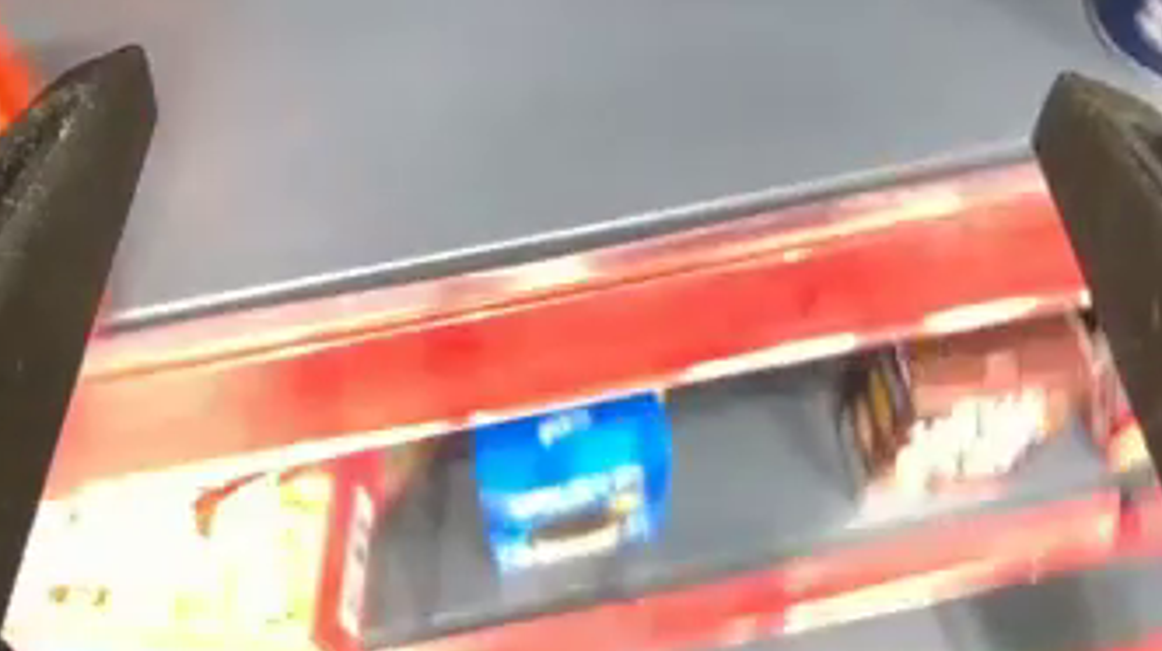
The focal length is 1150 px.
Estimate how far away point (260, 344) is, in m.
0.284
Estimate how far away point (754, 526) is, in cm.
66.4
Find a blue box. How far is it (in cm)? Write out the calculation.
Location: (568, 467)
Opposite edges: (482, 501), (671, 464)
Apparent size = sqrt((671 - 482)^2 + (501 - 464)^2) = 193 px
True size ≈ 9.5 cm
Depth = focal length * true size / apparent size = 1150 * 9.5 / 193 = 56.6 cm
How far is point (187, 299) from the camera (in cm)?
28.9
